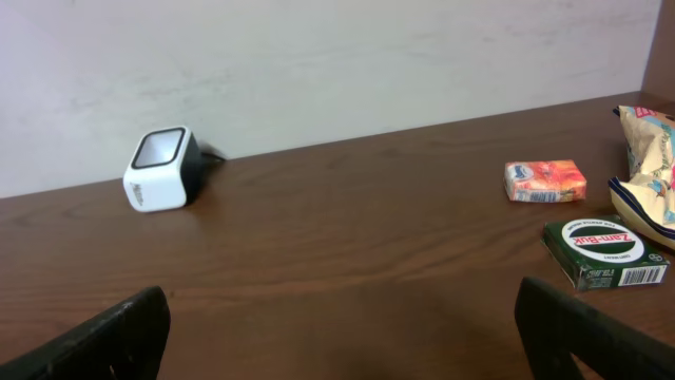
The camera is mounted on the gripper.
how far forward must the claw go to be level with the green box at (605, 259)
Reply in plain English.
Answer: Roughly 0.160m.
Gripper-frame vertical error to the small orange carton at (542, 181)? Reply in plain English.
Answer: The gripper's vertical error to the small orange carton at (542, 181), expressed in its own frame, is 0.081m down.
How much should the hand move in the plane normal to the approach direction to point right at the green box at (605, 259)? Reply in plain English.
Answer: To line the gripper up with the green box at (605, 259) in its own frame, it should move 0.223m right and 0.098m down.
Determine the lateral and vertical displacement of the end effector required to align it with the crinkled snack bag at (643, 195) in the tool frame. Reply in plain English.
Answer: The alignment correction needed for the crinkled snack bag at (643, 195) in the gripper's frame is 0.266m right and 0.056m down.
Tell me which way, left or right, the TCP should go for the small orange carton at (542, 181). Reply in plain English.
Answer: The answer is right.
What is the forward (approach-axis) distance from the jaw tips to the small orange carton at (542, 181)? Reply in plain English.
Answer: The small orange carton at (542, 181) is 0.284m ahead.
